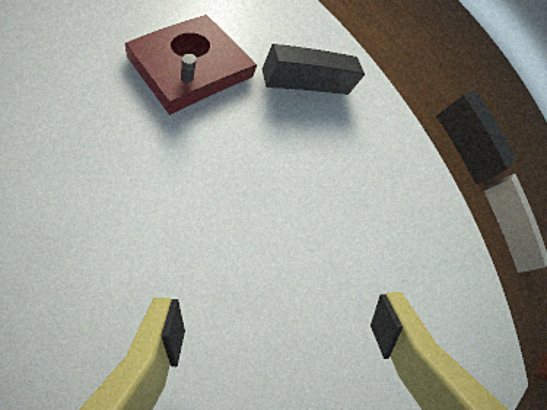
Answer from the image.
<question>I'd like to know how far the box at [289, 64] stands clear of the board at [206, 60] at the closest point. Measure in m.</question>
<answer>Roughly 0.008 m.</answer>
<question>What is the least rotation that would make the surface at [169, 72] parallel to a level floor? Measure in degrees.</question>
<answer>Roughly 0°.</answer>
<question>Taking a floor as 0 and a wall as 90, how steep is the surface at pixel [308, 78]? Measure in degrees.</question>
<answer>Roughly 90°.</answer>
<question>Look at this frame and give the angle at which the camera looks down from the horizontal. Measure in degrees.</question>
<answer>Roughly 65°.</answer>
